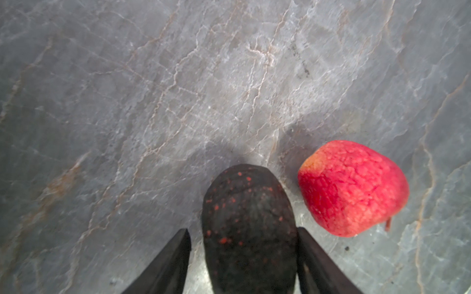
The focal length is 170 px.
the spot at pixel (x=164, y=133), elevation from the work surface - 0 mm
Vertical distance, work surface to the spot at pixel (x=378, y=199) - 52 mm
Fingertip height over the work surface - 25 mm
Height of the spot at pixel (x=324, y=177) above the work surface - 36 mm
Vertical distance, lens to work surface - 118 mm
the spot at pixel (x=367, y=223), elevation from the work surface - 49 mm
